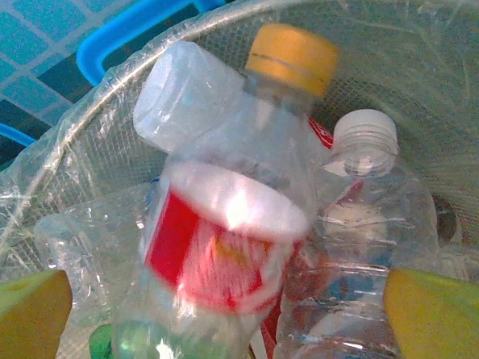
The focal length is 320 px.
**Question:** Would the right arm have the shorter reach to the bin at (404, 28), if arms stood at the photo's left and right edges?
**Answer:** yes

**Question:** To slide the bin at (404, 28) toward the centre of the photo, which side of it should I push, right or left?
**Answer:** right

